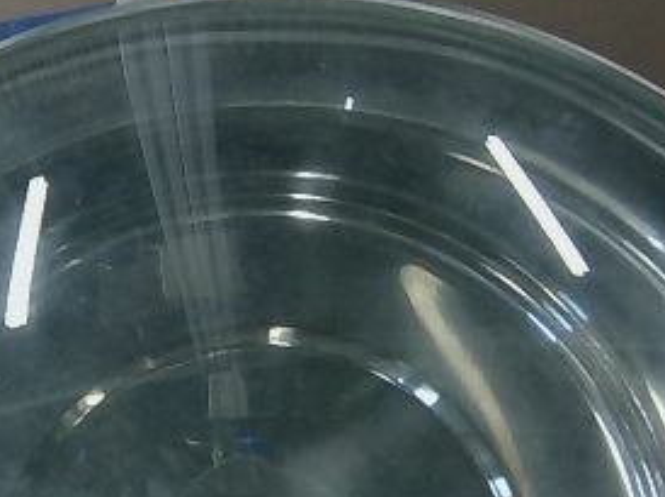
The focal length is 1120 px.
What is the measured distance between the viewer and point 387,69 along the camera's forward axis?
0.656 feet

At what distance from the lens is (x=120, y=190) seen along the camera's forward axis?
212 millimetres

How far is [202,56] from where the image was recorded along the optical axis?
0.199 meters

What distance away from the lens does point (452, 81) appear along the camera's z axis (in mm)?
200

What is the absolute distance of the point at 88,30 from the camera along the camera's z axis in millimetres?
193

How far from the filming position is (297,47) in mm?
199

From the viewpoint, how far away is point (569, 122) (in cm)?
19.9

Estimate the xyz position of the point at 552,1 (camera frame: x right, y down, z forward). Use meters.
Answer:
(0.063, -0.072, 0.339)

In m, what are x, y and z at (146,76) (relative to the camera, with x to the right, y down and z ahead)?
(-0.033, -0.031, 0.200)

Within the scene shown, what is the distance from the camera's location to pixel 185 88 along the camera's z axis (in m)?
0.202

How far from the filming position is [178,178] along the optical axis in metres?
0.213
